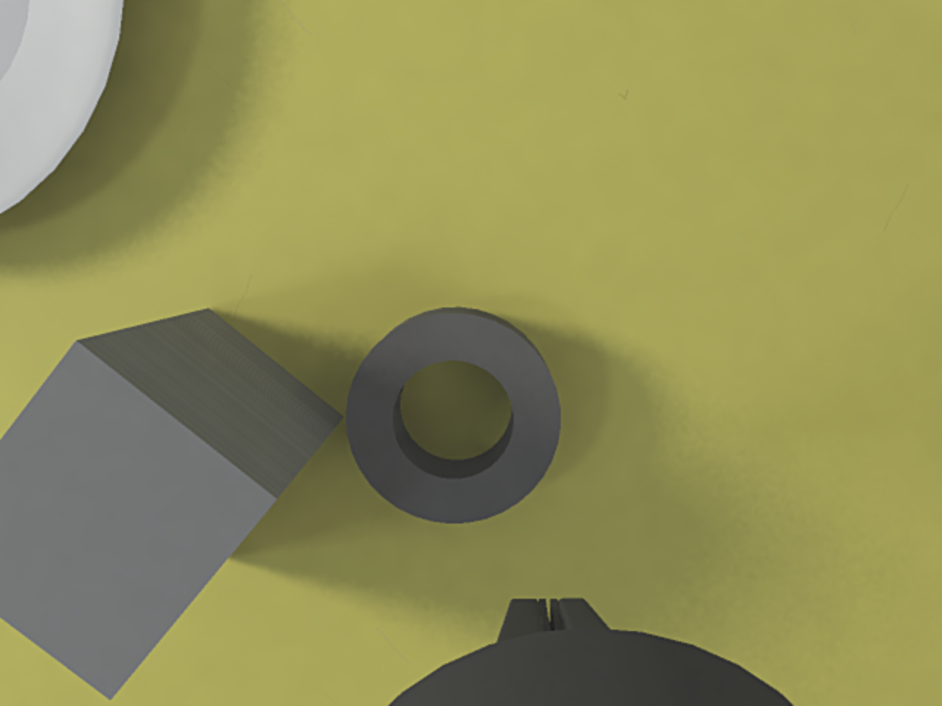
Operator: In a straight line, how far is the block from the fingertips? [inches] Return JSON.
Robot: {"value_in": 3.3}
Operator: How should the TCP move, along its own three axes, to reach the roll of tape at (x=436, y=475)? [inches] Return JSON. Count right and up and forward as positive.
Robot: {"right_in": -1.0, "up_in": 0.3, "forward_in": 2.7}
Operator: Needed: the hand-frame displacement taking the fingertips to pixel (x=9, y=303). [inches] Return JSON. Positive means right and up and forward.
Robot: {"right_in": -5.8, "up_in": 2.0, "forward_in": 3.4}
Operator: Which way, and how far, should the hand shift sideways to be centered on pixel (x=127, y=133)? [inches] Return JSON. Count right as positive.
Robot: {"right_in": -4.4}
